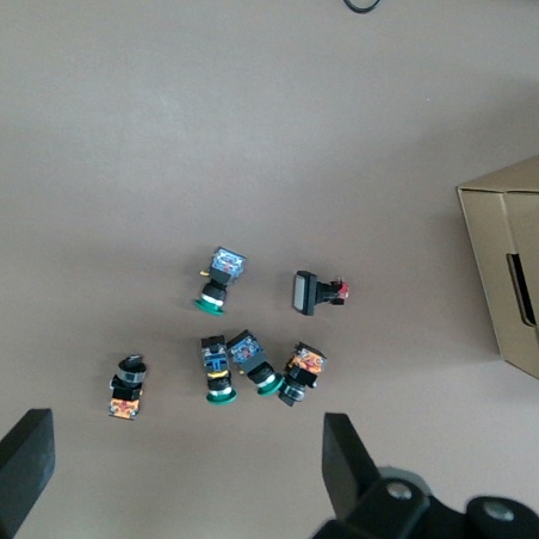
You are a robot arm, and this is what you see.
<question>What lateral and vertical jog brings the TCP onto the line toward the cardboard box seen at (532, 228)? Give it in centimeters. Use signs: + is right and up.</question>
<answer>(32.4, 5.2)</answer>
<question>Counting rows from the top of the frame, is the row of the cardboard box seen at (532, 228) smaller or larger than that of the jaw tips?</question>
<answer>smaller</answer>
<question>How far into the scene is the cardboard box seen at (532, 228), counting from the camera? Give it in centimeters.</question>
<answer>45.9</answer>
